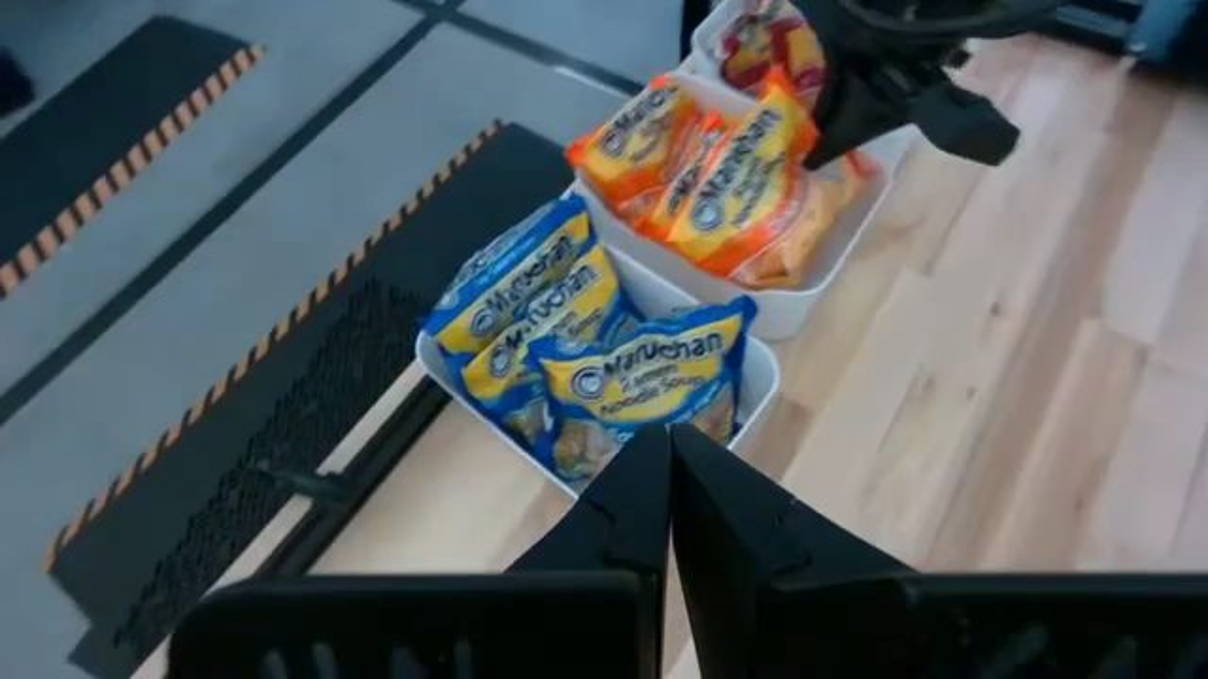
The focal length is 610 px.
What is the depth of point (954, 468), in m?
0.409
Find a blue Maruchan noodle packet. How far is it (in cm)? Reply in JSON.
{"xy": [535, 251], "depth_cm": 39.3}
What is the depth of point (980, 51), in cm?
59.3
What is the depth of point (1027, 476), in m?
0.403
